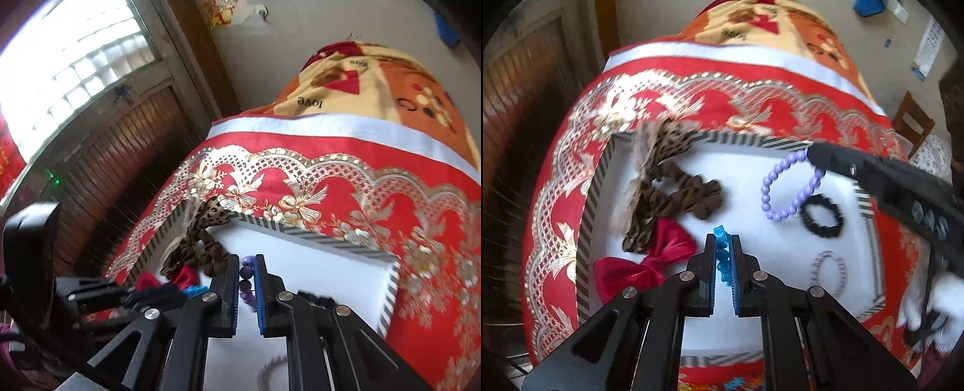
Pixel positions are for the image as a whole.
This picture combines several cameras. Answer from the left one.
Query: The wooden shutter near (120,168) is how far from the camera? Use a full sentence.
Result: As far as I can tell, the wooden shutter near (120,168) is 16.6 in from the camera.
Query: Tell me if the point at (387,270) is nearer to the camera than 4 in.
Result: no
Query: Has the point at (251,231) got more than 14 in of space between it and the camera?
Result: no
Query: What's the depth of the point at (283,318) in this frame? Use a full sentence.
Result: The point at (283,318) appears at a camera distance of 2.7 in.
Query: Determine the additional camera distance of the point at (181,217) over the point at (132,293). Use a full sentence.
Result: In this image, the point at (181,217) is behind the point at (132,293) by roughly 6.7 in.
